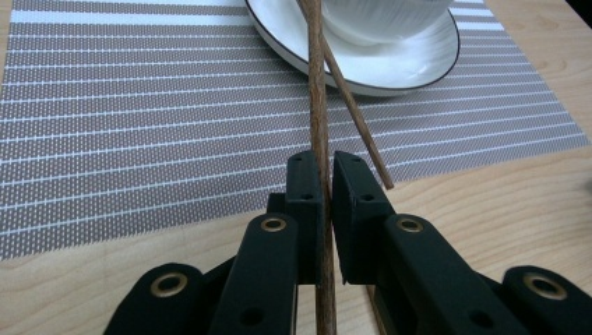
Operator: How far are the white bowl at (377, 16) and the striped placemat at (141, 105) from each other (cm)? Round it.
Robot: 16
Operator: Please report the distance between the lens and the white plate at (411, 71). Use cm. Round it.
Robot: 25
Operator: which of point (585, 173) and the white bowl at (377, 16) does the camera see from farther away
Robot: point (585, 173)
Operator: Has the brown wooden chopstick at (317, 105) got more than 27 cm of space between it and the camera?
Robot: No.
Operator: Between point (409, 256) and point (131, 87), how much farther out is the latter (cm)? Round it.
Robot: 13
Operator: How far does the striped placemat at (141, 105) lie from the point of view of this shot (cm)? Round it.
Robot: 19
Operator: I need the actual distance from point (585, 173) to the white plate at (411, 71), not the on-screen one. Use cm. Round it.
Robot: 18
